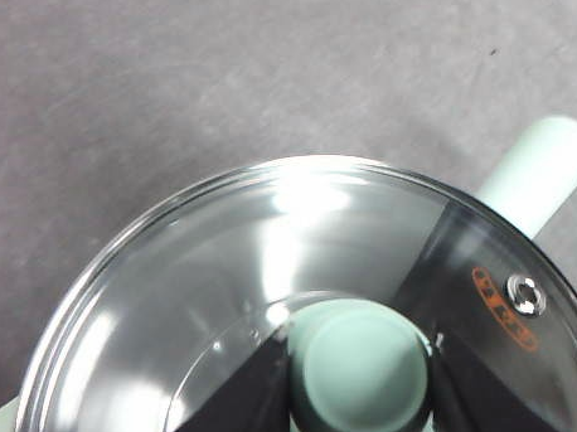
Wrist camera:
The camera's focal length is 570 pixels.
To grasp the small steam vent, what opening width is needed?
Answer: 1.4 cm
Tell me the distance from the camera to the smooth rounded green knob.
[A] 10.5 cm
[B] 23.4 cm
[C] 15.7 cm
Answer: [A] 10.5 cm
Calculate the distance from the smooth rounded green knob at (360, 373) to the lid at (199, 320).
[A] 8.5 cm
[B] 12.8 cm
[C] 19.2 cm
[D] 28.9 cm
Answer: [A] 8.5 cm
